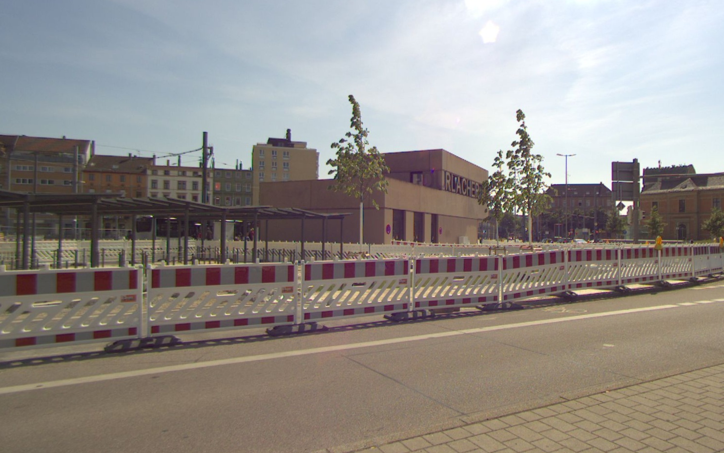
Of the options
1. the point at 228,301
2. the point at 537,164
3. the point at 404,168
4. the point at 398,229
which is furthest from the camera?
the point at 404,168

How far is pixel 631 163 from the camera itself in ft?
93.6

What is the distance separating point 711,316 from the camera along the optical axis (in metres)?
7.69

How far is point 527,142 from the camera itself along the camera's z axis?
17.1m

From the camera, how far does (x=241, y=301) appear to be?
10.5m

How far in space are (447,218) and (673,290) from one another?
25.2m

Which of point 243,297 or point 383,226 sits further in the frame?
point 383,226

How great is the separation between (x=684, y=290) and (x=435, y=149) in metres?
24.6

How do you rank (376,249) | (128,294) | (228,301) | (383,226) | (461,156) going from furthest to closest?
(461,156)
(383,226)
(376,249)
(128,294)
(228,301)

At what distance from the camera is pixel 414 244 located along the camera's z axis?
2394cm

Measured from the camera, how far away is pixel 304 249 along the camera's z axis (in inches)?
1169

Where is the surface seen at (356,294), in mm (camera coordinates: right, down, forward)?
(-106, 1484, 11012)

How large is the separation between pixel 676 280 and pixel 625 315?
6.88 metres

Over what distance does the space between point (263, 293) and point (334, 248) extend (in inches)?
532

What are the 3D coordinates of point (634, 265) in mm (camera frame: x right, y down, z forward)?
(12513, 1698, 21057)

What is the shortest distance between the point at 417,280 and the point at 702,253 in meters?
9.86

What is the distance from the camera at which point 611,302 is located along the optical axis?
980 cm

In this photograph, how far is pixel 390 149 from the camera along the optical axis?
3702 cm

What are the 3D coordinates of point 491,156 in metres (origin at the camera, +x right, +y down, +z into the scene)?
(6.31, -3.28, 22.91)

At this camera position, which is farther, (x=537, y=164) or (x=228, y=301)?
(x=537, y=164)

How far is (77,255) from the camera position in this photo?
22.9 m

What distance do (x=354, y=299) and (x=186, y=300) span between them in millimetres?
4641

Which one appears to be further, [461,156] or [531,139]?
[461,156]
